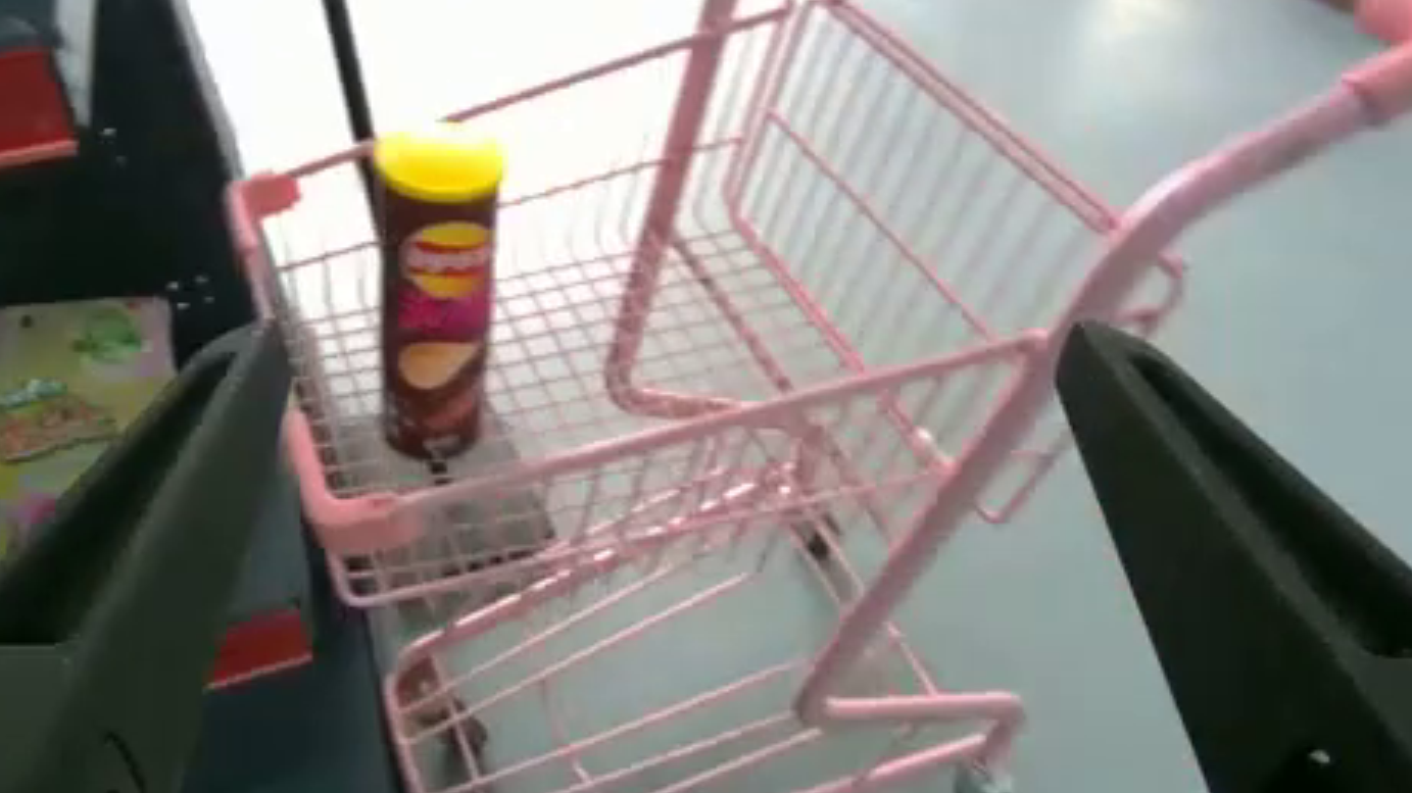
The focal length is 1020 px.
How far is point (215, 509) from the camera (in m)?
0.102
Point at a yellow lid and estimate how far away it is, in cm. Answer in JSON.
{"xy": [442, 163], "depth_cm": 53.7}
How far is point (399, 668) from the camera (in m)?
1.067
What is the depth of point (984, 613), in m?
1.276
